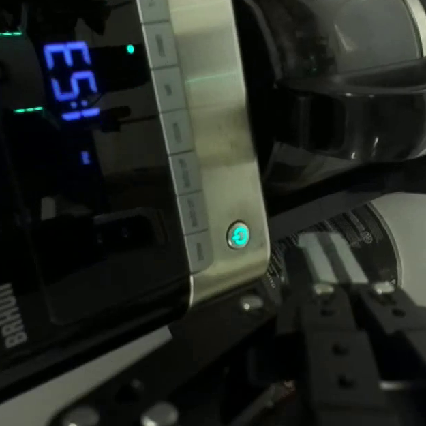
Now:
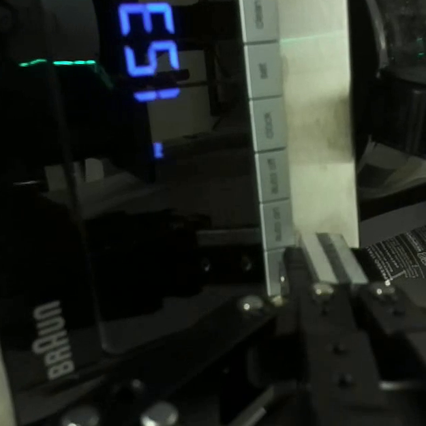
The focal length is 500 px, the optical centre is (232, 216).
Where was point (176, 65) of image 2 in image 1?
[95, 90]
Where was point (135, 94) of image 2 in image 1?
[63, 115]
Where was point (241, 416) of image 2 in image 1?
on the gripper
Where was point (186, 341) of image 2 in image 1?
on the gripper
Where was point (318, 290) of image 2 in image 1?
on the gripper
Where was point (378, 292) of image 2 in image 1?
on the gripper
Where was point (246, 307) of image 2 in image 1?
on the gripper
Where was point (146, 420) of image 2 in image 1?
on the gripper
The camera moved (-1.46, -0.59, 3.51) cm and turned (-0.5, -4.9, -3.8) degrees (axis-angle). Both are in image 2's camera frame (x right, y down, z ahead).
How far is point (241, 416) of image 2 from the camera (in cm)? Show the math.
Same point in image 1: it moves with the camera, so can't triangulate
Depth by eye ≈ 11.6 cm
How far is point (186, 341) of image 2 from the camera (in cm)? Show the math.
Same point in image 1: it moves with the camera, so can't triangulate
Depth by eye ≈ 10.6 cm
